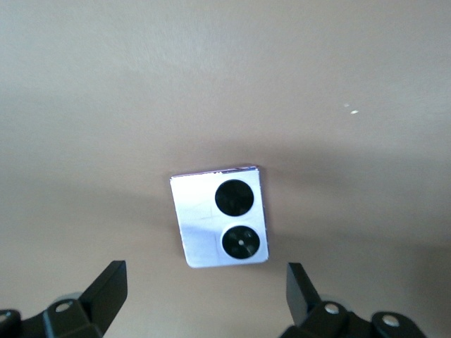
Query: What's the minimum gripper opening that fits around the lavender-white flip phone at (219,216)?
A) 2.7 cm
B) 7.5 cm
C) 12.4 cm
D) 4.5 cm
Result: B
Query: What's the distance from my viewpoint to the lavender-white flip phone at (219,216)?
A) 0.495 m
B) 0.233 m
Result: B
